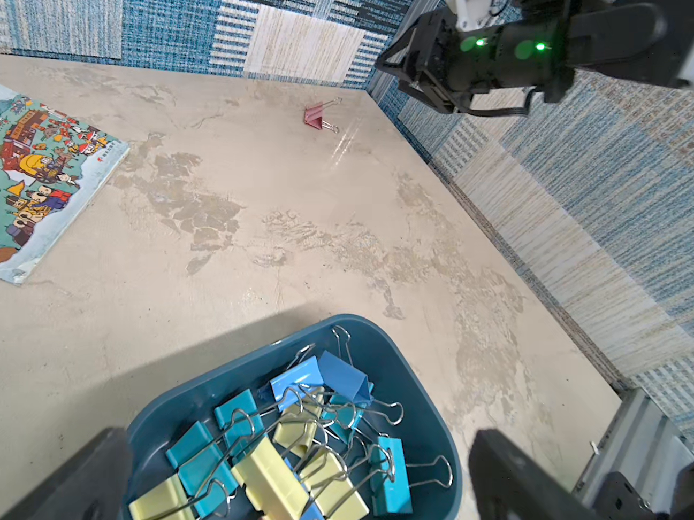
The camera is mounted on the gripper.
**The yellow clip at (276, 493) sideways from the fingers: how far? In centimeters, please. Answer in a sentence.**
Centering the tool tip on the yellow clip at (276, 493) calls for a sideways translation of 1.9 cm left.

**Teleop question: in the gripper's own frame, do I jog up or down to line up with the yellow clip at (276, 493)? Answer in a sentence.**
For pointing at the yellow clip at (276, 493), the required vertical shift in the gripper frame is down.

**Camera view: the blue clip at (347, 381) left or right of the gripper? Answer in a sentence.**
Horizontally, the blue clip at (347, 381) is offset from the gripper to the right.

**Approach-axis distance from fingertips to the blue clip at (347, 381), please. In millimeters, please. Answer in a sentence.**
The axial distance from the jaws to the blue clip at (347, 381) is 169 mm.

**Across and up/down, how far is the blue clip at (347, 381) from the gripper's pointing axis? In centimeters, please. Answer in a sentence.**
In gripper coordinates, pointing the fingers straight at the blue clip at (347, 381) calls for a shift of 3.8 cm right and 15.9 cm down.

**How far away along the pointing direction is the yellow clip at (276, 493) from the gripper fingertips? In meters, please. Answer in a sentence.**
Projected onto the approach axis, the distance from the fingertips to the yellow clip at (276, 493) comes to 0.082 m.

